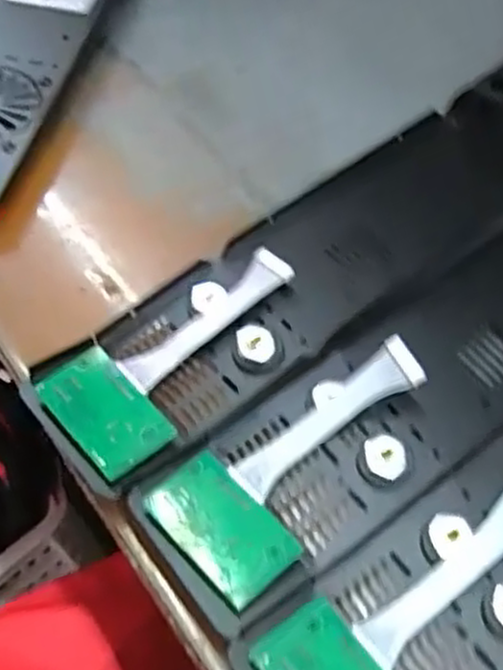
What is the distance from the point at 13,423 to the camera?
2.979ft

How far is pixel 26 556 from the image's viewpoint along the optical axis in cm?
88.5

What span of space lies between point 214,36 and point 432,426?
433 mm

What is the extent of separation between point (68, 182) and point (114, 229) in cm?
4.9

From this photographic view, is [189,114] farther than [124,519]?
Yes

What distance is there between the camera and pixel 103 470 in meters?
0.410

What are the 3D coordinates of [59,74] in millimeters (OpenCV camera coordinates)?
(-146, -200, 610)

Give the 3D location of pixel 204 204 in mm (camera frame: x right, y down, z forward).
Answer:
(-32, -92, 554)

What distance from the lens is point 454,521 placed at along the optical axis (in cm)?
38.1

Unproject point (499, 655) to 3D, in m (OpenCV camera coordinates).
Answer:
(0.118, 0.151, 0.351)

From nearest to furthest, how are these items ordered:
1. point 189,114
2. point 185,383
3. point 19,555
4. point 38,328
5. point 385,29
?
1. point 185,383
2. point 38,328
3. point 189,114
4. point 385,29
5. point 19,555

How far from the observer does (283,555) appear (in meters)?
0.378

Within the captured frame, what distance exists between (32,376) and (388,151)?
0.286m

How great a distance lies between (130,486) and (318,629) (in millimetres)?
124

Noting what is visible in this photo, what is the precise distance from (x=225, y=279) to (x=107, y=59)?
0.285 meters

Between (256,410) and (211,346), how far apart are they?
51 millimetres

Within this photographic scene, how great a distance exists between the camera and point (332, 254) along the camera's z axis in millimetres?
499

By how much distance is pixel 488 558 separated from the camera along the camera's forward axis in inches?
14.52

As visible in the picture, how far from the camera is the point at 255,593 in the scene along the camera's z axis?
1.208 ft

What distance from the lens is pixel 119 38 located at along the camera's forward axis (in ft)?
2.202

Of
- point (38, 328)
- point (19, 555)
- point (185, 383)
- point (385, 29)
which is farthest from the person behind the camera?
point (19, 555)

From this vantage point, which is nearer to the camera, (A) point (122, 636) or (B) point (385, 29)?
(A) point (122, 636)

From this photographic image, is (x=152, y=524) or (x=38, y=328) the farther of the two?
(x=38, y=328)
